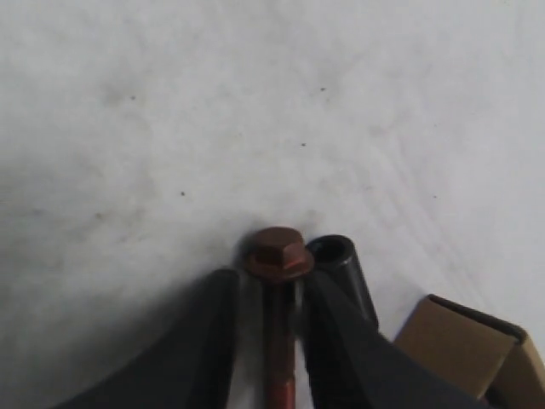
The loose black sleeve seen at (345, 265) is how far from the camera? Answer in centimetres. 12.6 cm
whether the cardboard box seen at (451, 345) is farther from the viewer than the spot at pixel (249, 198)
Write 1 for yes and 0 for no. 1
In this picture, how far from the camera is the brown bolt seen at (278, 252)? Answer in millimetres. 111 mm
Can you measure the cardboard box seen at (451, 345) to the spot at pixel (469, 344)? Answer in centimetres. 0.6 cm
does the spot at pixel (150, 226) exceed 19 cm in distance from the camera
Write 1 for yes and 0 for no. 0
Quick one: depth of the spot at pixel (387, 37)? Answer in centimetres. 14.2 cm
